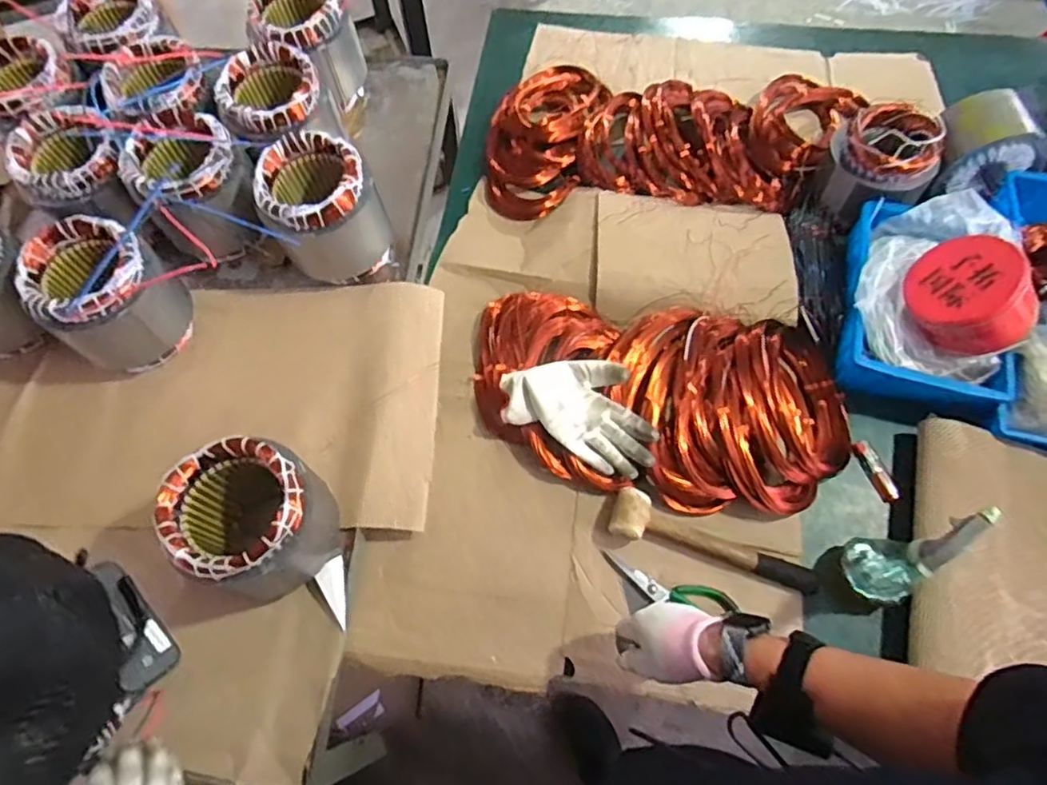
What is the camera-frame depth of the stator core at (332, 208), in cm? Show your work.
Opposite edges: (284, 135), (358, 282)
True size parallel to the image plane ~ 22.6 cm
Apparent size = sqrt((358 - 284)**2 + (282 - 135)**2) = 165 px
Focal length ~ 630 px
Distance from the camera = focal length * true size / apparent size = 630 * 22.6 / 165 = 86.3 cm
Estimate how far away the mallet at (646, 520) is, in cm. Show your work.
Opposite edges: (610, 507), (817, 575)
True size parallel to the image plane ~ 27.0 cm
Apparent size = sqrt((817 - 610)**2 + (575 - 507)**2) = 218 px
Distance from the camera = focal length * true size / apparent size = 630 * 27.0 / 218 = 78.0 cm
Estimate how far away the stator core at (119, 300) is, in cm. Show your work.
Opposite edges: (41, 229), (170, 357)
True size parallel to the image plane ~ 23.9 cm
Apparent size = sqrt((170 - 41)**2 + (357 - 229)**2) = 182 px
Distance from the camera = focal length * true size / apparent size = 630 * 23.9 / 182 = 82.7 cm
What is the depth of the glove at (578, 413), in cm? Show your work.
Opposite edges: (500, 380), (654, 461)
True size parallel to the image plane ~ 22.7 cm
Apparent size = sqrt((654 - 500)**2 + (461 - 380)**2) = 174 px
Distance from the camera = focal length * true size / apparent size = 630 * 22.7 / 174 = 82.2 cm
